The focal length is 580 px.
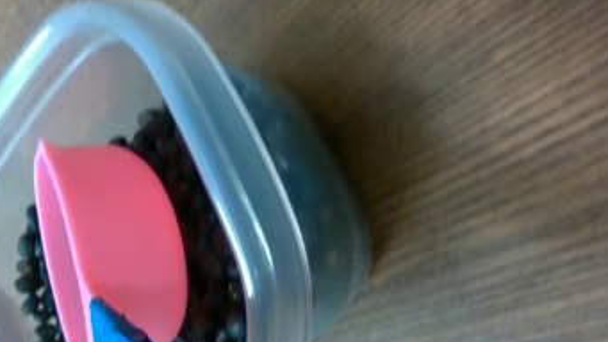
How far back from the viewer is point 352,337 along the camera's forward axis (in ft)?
0.614

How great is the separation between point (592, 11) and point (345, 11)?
0.211 ft

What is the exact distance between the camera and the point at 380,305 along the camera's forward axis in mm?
181

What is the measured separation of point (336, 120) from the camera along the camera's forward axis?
18.5 cm

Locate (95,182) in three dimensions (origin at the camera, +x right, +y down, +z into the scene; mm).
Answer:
(-53, 3, 141)

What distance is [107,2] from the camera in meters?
0.133

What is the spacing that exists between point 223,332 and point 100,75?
3.07 inches

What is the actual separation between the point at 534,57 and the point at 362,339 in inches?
3.70

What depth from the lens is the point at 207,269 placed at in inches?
5.80

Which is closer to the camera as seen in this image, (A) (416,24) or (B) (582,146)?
(B) (582,146)

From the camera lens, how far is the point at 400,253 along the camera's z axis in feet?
0.577

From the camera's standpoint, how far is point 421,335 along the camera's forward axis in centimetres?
17.4

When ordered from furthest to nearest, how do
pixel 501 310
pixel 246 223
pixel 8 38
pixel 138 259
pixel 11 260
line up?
pixel 8 38, pixel 11 260, pixel 501 310, pixel 138 259, pixel 246 223

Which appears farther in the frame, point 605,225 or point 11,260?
point 11,260

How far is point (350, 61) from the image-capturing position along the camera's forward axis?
180 mm

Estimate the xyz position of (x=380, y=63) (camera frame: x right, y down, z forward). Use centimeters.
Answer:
(2.1, -3.0, 17.5)

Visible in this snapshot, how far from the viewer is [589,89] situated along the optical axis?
0.147 meters

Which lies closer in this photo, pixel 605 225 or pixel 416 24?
pixel 605 225

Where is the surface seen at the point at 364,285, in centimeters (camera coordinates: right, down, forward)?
(1.8, 3.6, 18.0)

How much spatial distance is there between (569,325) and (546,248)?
0.020 meters

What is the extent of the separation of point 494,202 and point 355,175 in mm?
41

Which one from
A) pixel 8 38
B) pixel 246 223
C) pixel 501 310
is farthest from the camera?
pixel 8 38

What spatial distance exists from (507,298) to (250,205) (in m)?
0.083
